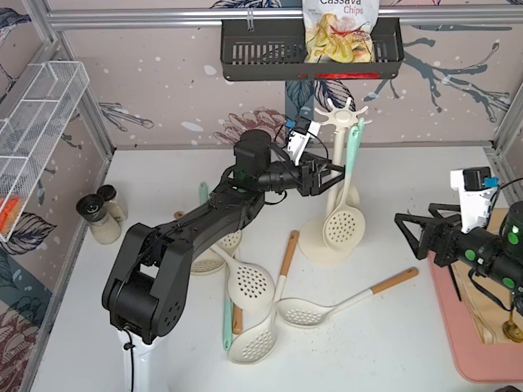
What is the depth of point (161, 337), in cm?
54.1
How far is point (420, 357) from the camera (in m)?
0.85
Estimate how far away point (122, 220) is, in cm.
105.9
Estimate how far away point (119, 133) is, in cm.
123.3
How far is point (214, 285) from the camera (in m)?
0.93
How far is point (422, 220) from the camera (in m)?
0.60
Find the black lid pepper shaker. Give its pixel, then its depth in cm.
(91, 207), 95.4 cm
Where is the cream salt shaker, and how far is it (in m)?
(107, 191), 1.002 m
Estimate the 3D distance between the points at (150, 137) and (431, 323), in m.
0.92
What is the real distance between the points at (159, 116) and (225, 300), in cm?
58.6
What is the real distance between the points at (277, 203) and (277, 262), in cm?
24.5
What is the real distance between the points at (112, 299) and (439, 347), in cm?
66.7
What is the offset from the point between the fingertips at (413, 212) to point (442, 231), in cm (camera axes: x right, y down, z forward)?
1.0, 1.9, -10.1
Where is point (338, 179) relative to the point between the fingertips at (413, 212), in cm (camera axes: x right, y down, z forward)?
-10.9, -5.6, 11.6
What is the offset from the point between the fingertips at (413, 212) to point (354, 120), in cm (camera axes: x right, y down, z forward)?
-9.1, -15.7, 3.6
